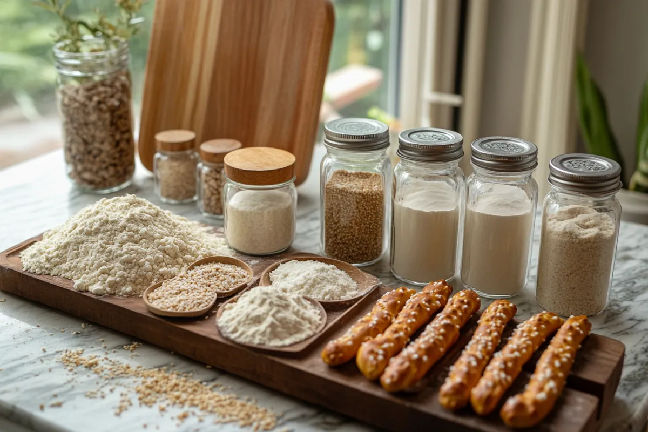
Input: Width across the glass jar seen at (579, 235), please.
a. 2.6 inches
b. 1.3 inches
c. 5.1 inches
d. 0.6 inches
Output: a
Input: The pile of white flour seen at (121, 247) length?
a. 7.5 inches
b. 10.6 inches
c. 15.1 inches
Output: a
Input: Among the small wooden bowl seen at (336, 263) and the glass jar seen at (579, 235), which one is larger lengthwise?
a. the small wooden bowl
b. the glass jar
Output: b
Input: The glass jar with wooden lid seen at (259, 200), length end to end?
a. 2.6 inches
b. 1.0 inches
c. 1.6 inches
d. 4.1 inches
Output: d
